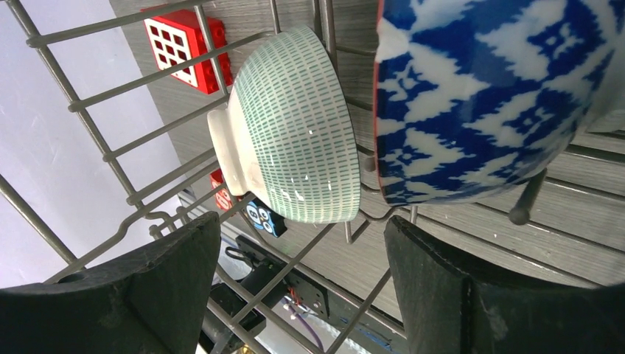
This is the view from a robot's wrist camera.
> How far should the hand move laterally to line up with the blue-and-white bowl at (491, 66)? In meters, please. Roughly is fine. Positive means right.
0.04
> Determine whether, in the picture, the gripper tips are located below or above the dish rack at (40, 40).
below
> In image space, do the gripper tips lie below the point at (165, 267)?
no
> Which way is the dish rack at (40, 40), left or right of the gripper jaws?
left
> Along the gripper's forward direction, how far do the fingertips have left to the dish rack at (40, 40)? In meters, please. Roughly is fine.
0.05
